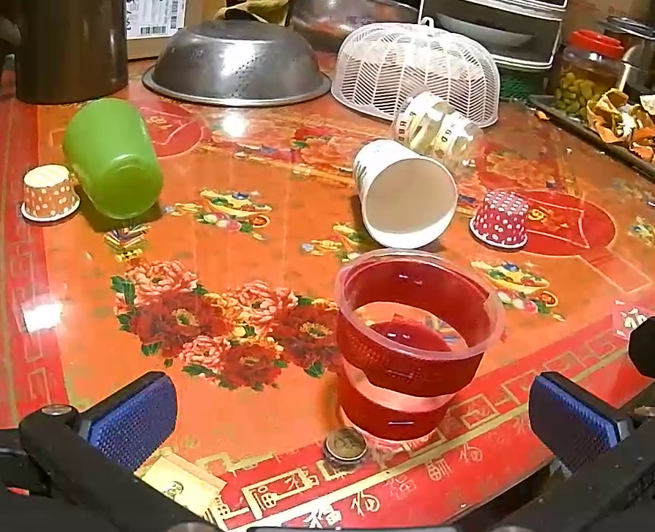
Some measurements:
[request] What depth does the camera see the inverted steel colander at <234, 64> at? Roughly is fine.
[reply] I'd say 0.63 meters.
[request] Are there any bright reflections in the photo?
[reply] Yes, shiny white glare spots show on the glossy tabletop.
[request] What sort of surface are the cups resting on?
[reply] A table with a glossy patterned cover
[request] Tell me how much more distant the green plastic cup at <113, 159> is than the small bronze coin at <343, 445>. Roughly is fine.
[reply] 0.10 meters.
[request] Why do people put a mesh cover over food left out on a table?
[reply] It keeps flies and other insects off the food while still letting air through.
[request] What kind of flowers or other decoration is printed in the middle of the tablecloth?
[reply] There is a cluster of large red and pink flowers with green leaves.
[request] How far does the orange dotted paper cupcake liner at <50, 193> lie from the point of view of this shot? Roughly is fine.
[reply] Roughly 0.38 meters from the viewpoint.
